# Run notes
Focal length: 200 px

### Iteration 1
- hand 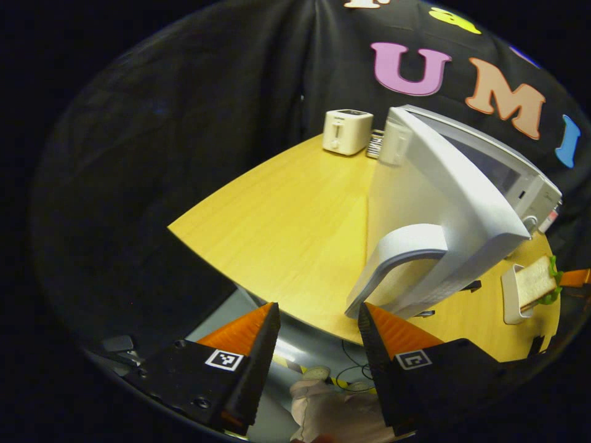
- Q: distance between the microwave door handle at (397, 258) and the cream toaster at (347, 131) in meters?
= 0.55

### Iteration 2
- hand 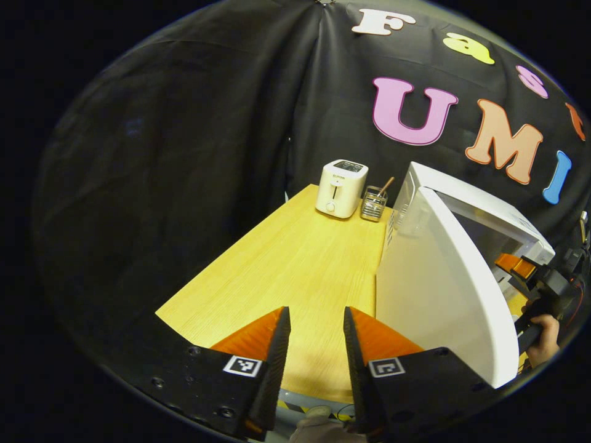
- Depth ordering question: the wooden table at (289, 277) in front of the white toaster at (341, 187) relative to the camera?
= Yep.
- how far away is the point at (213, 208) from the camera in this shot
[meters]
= 0.58

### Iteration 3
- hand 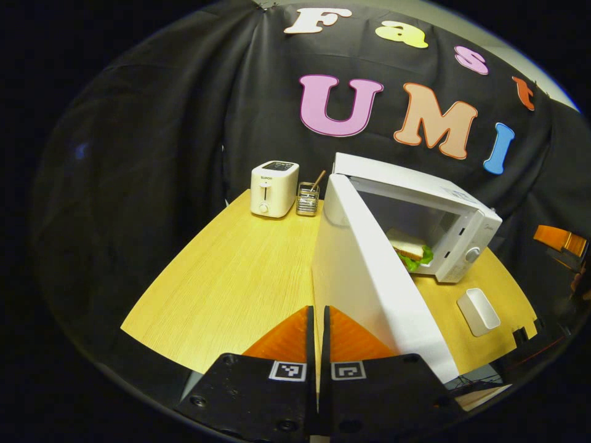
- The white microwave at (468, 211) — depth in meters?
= 0.30
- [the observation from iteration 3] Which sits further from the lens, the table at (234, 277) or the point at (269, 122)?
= point at (269, 122)

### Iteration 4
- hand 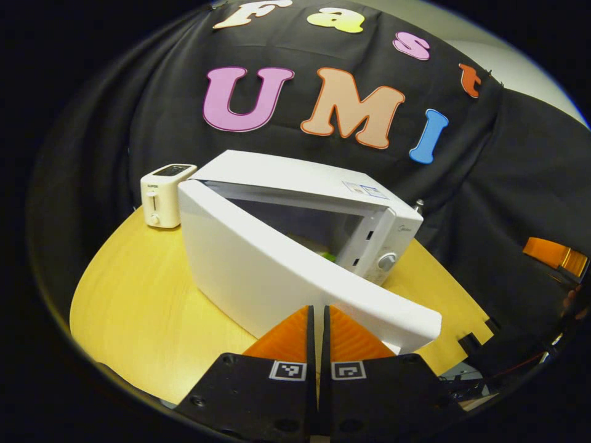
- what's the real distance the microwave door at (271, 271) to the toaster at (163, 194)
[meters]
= 0.44
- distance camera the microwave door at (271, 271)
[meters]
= 0.16
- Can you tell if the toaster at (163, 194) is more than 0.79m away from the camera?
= Nope.
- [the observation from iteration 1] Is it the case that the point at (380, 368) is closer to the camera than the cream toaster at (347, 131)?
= Yep.
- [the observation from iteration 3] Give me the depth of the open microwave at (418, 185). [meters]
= 0.33

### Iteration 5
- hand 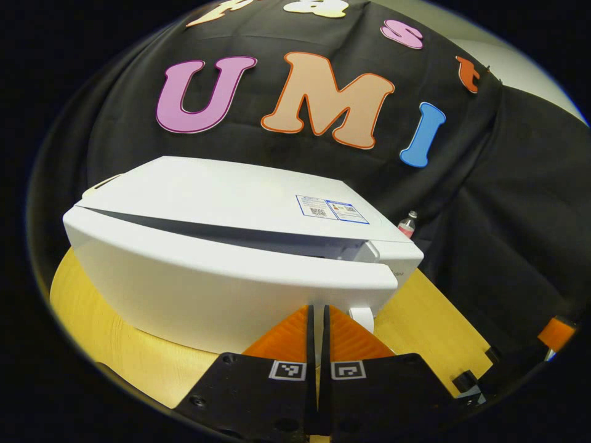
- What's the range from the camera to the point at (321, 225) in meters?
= 0.19

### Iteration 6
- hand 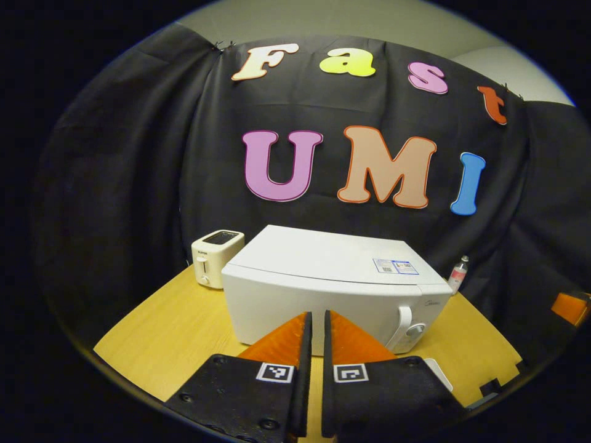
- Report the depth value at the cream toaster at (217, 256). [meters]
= 0.54
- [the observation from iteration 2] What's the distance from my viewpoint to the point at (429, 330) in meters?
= 0.13
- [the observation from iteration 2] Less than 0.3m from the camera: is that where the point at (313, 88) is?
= Nope.
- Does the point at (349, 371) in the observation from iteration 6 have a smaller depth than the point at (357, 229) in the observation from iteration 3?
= Yep.
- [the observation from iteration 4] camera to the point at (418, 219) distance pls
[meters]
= 0.29
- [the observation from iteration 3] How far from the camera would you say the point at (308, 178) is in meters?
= 0.81
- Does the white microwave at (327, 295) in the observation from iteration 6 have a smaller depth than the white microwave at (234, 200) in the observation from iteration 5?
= Nope.
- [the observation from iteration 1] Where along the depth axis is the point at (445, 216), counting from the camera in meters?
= 0.09
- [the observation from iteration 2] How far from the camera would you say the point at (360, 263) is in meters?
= 0.43
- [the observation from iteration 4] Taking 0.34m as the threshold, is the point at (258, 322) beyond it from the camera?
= Nope.
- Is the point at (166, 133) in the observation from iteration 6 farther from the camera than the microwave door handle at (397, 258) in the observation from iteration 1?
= Yep.
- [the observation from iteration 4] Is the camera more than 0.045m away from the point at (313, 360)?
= Yep.
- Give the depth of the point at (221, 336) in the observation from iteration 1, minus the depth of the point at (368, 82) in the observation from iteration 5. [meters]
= -0.31
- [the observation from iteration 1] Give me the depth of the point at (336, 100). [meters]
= 0.69
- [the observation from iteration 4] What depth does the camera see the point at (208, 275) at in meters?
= 0.27
